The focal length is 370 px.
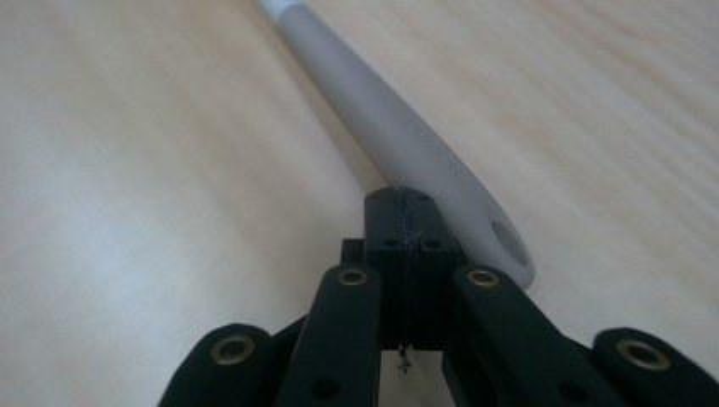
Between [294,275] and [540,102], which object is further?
[540,102]

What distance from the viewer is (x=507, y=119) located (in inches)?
5.38

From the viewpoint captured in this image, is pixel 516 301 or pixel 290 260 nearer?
pixel 516 301

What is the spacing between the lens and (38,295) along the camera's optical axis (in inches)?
4.05

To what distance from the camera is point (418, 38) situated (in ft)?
0.49

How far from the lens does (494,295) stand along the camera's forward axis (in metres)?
0.07

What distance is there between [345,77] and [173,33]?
7.8cm

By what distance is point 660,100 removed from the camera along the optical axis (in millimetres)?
145

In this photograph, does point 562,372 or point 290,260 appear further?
point 290,260

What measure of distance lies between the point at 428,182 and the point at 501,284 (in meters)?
0.03

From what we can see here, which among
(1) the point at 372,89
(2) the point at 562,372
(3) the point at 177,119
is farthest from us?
(3) the point at 177,119

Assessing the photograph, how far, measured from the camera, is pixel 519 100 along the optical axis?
0.14 metres

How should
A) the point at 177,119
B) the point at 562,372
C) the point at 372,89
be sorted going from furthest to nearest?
the point at 177,119
the point at 372,89
the point at 562,372

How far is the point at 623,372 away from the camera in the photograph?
0.172 ft

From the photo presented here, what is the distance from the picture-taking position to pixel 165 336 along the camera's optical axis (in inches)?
3.98

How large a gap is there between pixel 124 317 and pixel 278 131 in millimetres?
73

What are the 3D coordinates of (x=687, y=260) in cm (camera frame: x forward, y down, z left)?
(12.0, 1.9, -10.8)

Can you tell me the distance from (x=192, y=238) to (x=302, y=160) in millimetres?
42

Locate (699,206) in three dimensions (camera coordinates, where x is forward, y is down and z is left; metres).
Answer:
(0.128, 0.001, -0.119)

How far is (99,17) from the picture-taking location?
0.14m

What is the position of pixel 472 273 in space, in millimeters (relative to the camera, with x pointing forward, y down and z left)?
(74, 14, -23)

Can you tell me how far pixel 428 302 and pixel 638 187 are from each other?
0.10 meters

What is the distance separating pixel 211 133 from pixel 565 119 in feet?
0.42
